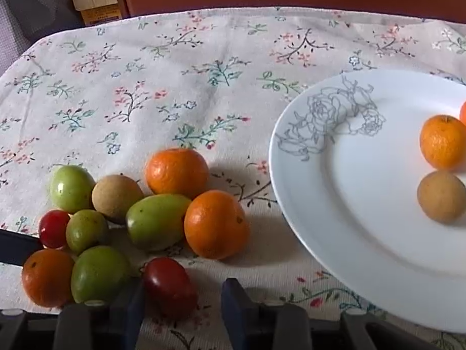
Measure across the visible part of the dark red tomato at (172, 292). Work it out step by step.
Real span ≈ 3.0 cm
Opposite edges: (153, 259), (187, 316)
Span in the image = √((187 - 153)² + (316 - 259)²) = 66 px
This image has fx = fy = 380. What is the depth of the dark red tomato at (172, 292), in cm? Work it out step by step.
Depth = focal length · real span / span in the image = 380 · 3.0 / 66 = 17.3 cm
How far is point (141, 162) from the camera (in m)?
0.241
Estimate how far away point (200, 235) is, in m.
0.171
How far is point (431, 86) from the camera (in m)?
0.227
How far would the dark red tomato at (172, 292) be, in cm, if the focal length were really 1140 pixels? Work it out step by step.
Depth = focal length · real span / span in the image = 1140 · 3.0 / 66 = 51.8 cm
